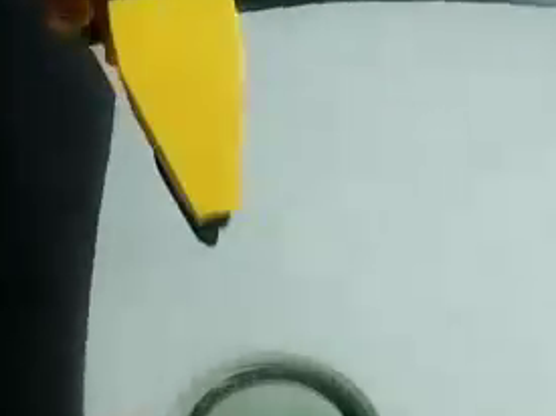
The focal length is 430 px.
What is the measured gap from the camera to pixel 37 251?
0.526m

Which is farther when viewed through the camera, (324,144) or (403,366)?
(324,144)

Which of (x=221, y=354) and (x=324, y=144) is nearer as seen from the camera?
(x=221, y=354)

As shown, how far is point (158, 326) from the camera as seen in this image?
0.632m

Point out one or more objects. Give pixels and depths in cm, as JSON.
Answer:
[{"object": "pale floor", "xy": [486, 243], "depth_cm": 62.9}]

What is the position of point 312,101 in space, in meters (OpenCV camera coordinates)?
(0.064, -0.199, 0.778)

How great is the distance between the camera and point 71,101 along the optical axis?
0.653 m

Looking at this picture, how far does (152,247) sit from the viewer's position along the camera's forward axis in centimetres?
69.1

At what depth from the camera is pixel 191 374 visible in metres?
0.596

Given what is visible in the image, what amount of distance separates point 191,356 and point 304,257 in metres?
0.232

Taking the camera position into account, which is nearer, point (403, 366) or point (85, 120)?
point (403, 366)

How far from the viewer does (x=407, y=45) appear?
2.690 ft

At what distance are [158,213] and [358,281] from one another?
35.5 centimetres

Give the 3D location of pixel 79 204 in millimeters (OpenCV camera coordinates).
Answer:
(-332, -9, 661)

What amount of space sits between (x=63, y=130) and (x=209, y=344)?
1.363 ft

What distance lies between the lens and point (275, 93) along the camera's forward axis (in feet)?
2.612

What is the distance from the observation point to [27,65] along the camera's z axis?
1.706 feet

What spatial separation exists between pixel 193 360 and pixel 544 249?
1.974ft
